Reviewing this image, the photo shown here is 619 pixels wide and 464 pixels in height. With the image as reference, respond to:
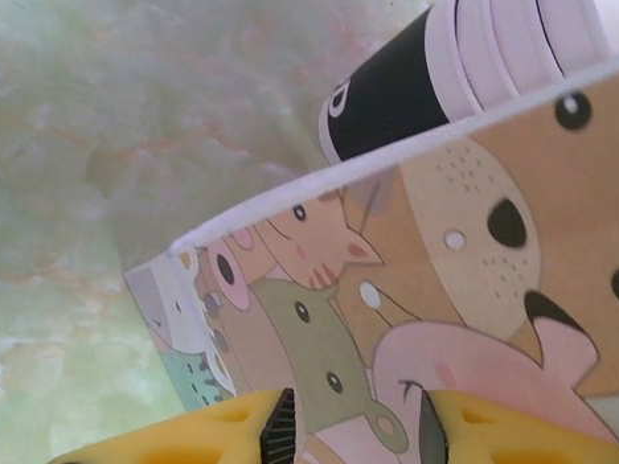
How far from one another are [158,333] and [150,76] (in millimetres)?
116

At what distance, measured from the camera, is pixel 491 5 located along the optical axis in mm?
179

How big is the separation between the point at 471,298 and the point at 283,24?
253mm

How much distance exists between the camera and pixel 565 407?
6.5 cm

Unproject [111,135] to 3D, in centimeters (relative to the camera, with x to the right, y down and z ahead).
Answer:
(-8.3, -4.1, 22.5)

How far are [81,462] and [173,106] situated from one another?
199 mm

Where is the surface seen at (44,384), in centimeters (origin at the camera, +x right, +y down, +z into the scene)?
(-9.6, 5.5, 19.7)

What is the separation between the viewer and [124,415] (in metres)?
0.209

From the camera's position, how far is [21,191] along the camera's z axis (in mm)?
203

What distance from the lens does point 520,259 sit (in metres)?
0.064

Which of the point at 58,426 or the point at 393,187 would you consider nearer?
the point at 393,187

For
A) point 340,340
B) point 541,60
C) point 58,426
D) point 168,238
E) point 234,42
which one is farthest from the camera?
point 234,42

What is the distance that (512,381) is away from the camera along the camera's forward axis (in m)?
0.070

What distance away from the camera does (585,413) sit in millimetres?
63

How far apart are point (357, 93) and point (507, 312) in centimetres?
20.3

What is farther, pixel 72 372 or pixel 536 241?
pixel 72 372

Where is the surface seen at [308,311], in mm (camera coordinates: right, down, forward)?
(0, 16, 108)

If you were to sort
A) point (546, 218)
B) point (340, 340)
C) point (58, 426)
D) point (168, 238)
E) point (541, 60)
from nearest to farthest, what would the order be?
point (546, 218) → point (340, 340) → point (541, 60) → point (58, 426) → point (168, 238)

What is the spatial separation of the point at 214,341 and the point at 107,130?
11.6cm

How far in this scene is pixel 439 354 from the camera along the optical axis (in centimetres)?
8.0

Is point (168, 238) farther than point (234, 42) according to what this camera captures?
No

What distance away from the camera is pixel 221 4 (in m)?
0.267

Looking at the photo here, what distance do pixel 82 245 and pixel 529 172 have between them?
191mm
